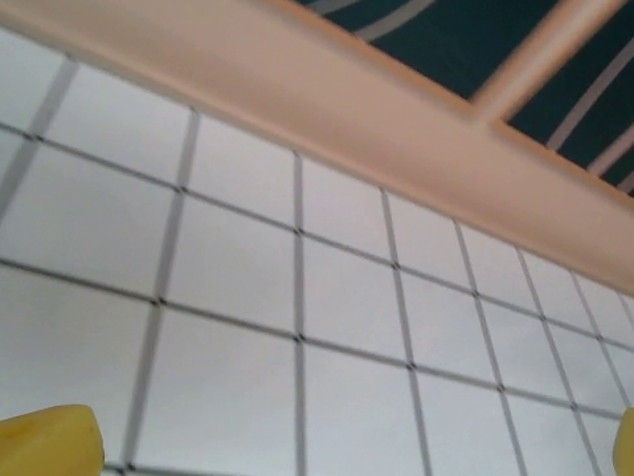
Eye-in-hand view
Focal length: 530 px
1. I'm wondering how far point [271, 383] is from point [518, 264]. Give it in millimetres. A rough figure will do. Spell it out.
three hundred seventy-four millimetres
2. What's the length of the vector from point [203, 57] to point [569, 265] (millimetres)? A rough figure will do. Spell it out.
five hundred sixteen millimetres
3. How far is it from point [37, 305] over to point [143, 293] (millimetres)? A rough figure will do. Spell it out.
fifty-eight millimetres
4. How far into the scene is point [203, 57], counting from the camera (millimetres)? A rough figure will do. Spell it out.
four hundred sixty-five millimetres
